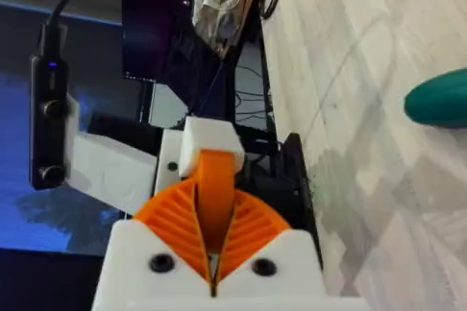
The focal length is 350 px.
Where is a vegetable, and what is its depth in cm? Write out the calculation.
Position in the image: (457, 94)
Opposite edges: (452, 71), (459, 128)
Apparent span = sqrt((459 - 452)**2 + (128 - 71)**2) = 57 px
Real span ~ 3.6 cm
Distance = focal length * real span / apparent span = 350 * 3.6 / 57 = 22.1 cm
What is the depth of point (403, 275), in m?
0.269
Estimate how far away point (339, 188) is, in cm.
37.3
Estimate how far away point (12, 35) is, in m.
2.881
